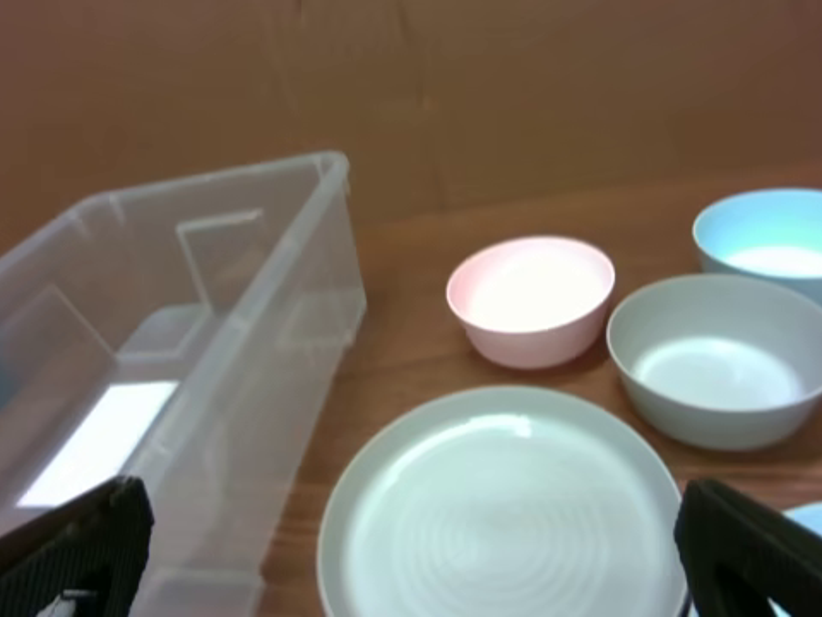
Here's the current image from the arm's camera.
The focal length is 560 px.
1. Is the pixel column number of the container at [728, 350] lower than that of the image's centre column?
no
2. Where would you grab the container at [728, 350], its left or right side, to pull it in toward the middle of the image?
left
